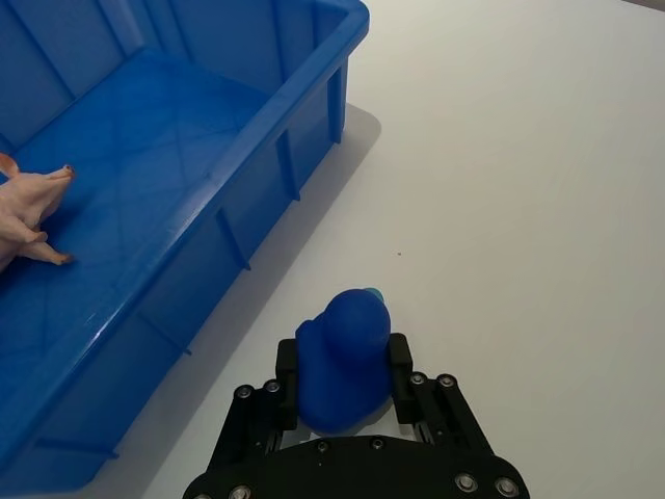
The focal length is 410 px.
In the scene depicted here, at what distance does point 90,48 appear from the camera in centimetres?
25.1

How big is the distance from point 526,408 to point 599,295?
2.80 inches

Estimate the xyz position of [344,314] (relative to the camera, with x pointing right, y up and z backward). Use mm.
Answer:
(5, -24, -154)

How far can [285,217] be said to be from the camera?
0.220 m

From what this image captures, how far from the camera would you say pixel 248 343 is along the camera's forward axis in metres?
0.187

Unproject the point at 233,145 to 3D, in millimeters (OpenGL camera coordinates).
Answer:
(-35, 38, -149)

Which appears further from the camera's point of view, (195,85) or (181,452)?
(195,85)

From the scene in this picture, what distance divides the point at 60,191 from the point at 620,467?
0.280 meters

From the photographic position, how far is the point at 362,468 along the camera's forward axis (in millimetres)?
104

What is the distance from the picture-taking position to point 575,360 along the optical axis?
184mm

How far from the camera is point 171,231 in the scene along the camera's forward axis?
0.434 feet

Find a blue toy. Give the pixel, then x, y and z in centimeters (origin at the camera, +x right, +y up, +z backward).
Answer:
(343,355), at (0.5, -3.7, -14.6)

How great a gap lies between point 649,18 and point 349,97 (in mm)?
245

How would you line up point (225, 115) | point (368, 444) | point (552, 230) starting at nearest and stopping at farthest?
point (368, 444) < point (552, 230) < point (225, 115)

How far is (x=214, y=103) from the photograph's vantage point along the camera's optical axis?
0.259 meters

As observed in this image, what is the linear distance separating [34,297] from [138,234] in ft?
0.181

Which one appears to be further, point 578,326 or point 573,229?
point 573,229

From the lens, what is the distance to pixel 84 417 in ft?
0.444
